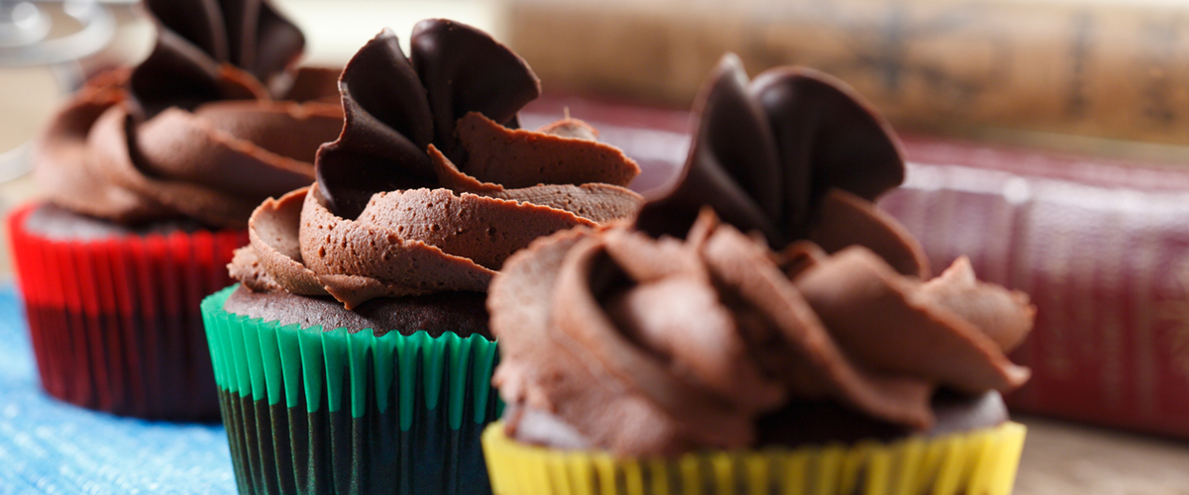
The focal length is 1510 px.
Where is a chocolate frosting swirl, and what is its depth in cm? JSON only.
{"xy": [749, 297], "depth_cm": 17.9}
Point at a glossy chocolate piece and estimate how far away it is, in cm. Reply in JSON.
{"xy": [786, 161], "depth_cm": 20.3}
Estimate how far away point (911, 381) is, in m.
0.185
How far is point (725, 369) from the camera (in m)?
0.172
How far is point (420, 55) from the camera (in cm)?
24.3
